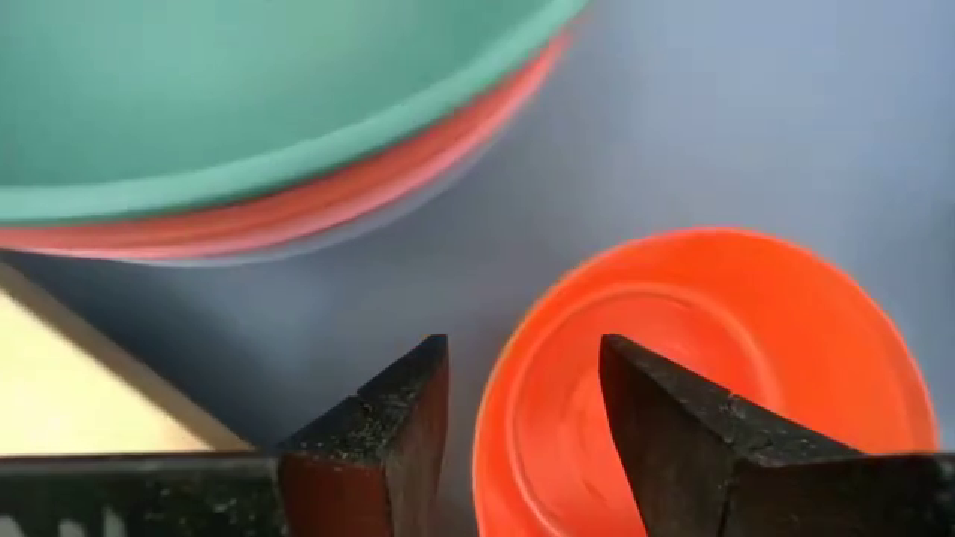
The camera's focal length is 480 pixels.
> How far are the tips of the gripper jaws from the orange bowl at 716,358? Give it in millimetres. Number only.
62
